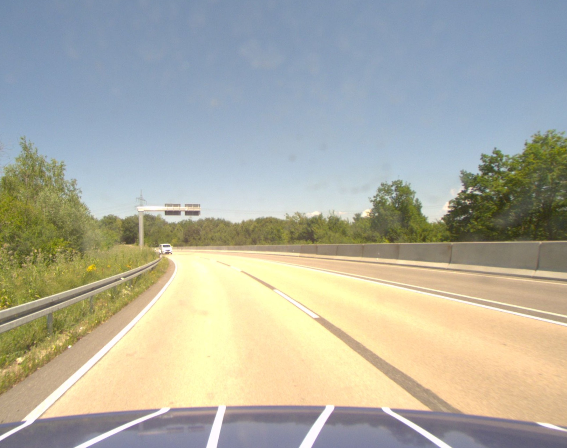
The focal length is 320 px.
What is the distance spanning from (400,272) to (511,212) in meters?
15.4

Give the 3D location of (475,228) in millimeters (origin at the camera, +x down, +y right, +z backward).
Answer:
(460, 13337, -26285)

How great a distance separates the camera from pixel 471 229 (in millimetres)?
26444

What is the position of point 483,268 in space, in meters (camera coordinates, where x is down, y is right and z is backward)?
(1.74, 7.17, -13.48)

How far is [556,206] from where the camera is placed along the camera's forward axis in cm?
2317

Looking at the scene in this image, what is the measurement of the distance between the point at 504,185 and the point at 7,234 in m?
31.4

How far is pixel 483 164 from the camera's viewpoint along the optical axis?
2722 cm

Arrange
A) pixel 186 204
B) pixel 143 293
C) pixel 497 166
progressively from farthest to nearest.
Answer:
pixel 186 204
pixel 497 166
pixel 143 293

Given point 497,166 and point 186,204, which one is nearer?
point 497,166

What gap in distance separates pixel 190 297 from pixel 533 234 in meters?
25.5

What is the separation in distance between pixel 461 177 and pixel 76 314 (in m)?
27.4

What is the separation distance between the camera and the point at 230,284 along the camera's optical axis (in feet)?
41.2

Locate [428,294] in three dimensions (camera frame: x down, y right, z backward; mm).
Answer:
(1974, 3822, -9598)

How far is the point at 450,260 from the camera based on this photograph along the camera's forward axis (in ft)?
49.8

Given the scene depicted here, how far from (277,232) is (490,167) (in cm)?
3870

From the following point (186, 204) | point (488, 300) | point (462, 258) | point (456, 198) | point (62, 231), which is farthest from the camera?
point (186, 204)

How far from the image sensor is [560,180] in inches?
846

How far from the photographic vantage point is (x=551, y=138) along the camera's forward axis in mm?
26579

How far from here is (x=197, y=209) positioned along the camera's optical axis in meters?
52.2

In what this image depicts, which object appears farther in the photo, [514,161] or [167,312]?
[514,161]

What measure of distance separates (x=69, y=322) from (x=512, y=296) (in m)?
10.7

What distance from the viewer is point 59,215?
792 inches

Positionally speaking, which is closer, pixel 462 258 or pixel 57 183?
pixel 462 258
